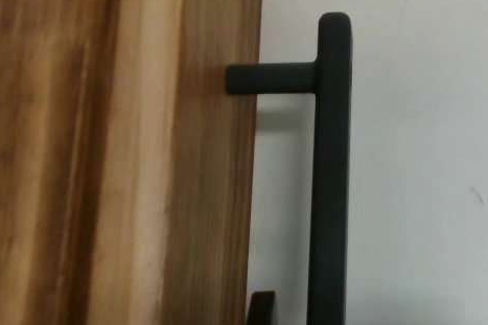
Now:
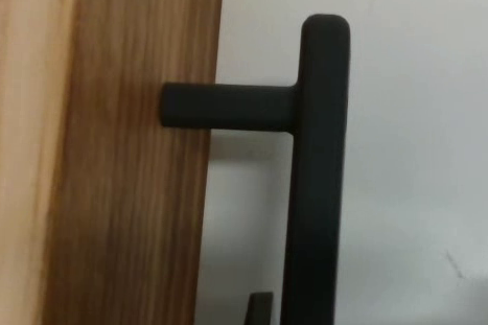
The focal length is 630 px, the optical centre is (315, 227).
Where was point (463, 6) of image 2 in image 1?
[474, 8]
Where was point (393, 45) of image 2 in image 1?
[423, 39]
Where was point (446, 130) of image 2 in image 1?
[466, 97]
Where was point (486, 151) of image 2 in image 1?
out of view
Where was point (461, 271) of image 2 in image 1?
[482, 198]
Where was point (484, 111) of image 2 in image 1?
out of view
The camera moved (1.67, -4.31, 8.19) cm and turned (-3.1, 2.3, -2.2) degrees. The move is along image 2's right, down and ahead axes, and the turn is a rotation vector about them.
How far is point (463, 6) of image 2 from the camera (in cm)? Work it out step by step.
In image 1: (474, 8)
Lens distortion: small
Without the rotation = (474, 8) rotated by (3.1, -2.3, 2.2) degrees = (459, -23)
Parallax in y = -23 − 6 = -29 px
Pixels from centre = -23 − 227 = -250 px
Depth = (focal length × move down − pixels from centre × move ahead) / parallax = (630 × (-4.31) − (-250) × 8.19) / (-29) = (-2715.3 − (-2047.5)) / (-29) = -667.8 / (-29) = 23.0 cm
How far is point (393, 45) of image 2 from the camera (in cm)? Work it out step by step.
In image 1: (423, 39)
Lens distortion: small
Without the rotation = (423, 39) rotated by (3.1, -2.3, 2.2) degrees = (407, 6)
Parallax in y = 6 − 45 = -39 px
Pixels from centre = 6 − 227 = -221 px
Depth = (focal length × move down − pixels from centre × move ahead) / parallax = (630 × (-4.31) − (-221) × 8.19) / (-39) = (-2715.3 − (-1809.99)) / (-39) = -905.31 / (-39) = 23.2 cm
